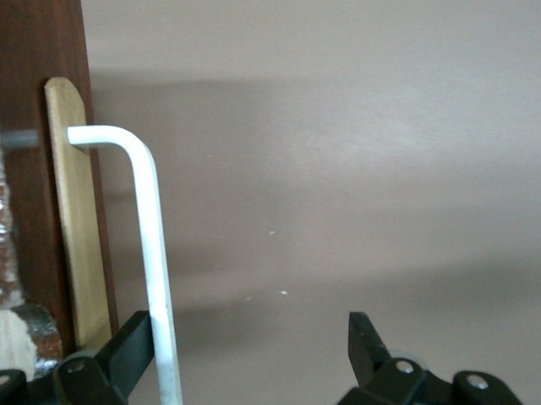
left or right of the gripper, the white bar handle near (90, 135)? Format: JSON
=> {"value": "left"}
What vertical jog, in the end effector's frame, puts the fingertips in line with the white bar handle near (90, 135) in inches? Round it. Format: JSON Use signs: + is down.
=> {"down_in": -4}
